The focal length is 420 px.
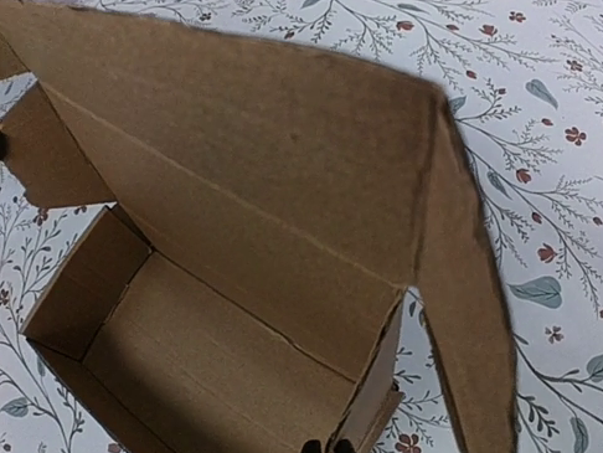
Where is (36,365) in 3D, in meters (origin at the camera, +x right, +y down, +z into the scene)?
(-0.194, 0.099, 0.255)

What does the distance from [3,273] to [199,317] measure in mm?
207

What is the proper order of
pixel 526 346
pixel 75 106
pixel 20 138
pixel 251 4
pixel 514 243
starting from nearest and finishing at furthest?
pixel 75 106 < pixel 20 138 < pixel 526 346 < pixel 514 243 < pixel 251 4

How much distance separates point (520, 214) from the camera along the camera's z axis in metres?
0.239

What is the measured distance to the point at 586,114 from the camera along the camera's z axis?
0.857 feet

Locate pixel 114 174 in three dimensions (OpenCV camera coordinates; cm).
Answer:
(-8.6, -2.4, 18.1)

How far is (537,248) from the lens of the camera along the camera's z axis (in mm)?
227

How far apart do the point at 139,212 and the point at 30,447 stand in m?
0.195

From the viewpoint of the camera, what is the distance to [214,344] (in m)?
0.225

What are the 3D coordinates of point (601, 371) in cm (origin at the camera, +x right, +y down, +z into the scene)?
(16.8, 8.1, 18.6)

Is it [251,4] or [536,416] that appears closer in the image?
[536,416]

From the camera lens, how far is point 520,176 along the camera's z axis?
25.0 centimetres

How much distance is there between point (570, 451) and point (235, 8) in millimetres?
460

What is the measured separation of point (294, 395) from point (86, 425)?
145mm

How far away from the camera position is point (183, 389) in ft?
0.715

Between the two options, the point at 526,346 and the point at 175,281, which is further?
the point at 175,281

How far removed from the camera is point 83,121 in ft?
0.487

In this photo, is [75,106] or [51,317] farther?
[51,317]

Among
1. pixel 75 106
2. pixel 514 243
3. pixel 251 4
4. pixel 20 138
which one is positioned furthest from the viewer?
pixel 251 4

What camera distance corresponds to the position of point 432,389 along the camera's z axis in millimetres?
205

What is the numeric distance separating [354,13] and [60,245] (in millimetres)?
321

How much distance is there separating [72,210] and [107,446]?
0.185m

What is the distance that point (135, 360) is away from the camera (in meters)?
0.231
